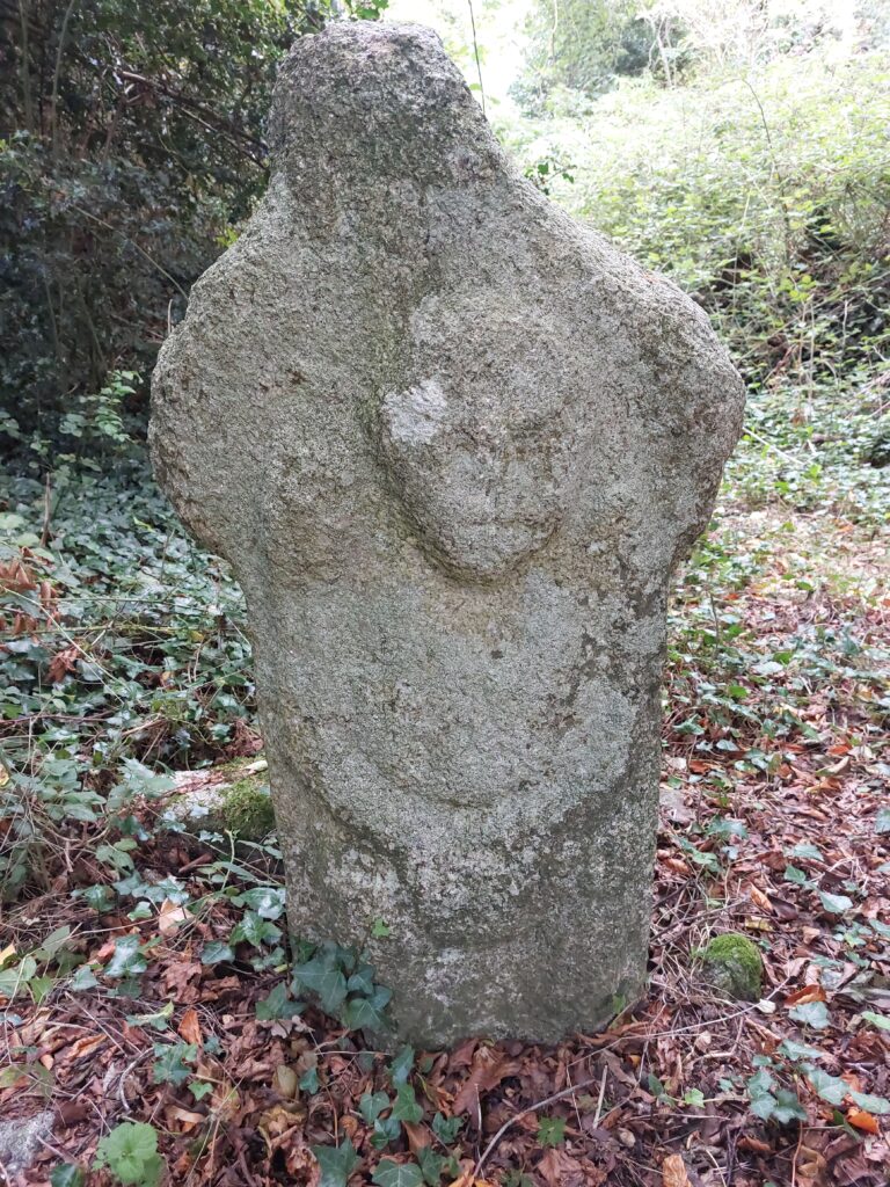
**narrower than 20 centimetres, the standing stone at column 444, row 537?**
No

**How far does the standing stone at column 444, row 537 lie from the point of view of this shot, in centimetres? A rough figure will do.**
113

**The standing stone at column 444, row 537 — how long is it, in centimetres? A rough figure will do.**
111

